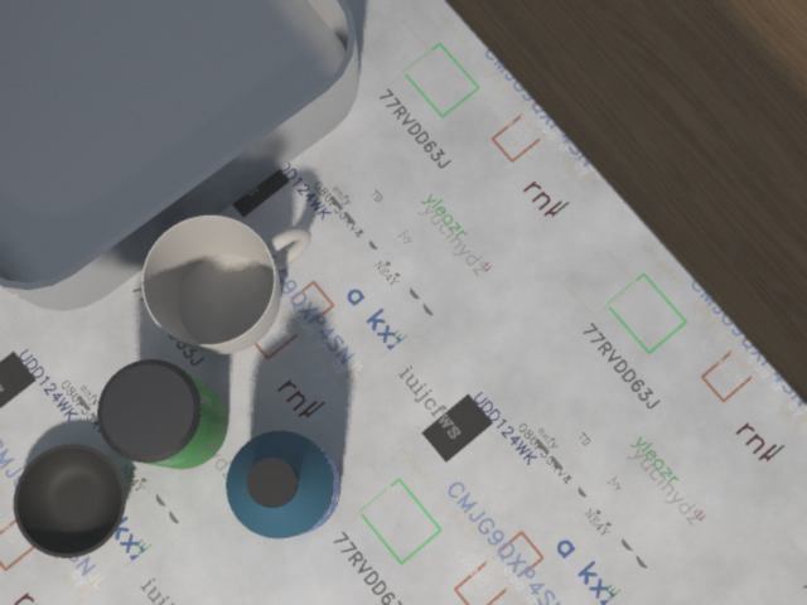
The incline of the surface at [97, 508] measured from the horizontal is 2°.
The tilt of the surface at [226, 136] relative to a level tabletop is 0°.
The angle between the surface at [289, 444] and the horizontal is 54°.
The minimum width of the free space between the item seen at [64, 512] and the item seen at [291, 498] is 3 inches.
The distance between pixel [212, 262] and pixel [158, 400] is 6 inches.
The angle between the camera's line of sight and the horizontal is 80°.
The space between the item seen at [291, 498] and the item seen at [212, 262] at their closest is 3 inches.
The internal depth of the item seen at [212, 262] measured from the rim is 3 inches.
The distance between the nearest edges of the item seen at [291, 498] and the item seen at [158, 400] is 1 inch.
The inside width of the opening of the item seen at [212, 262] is 3 inches.
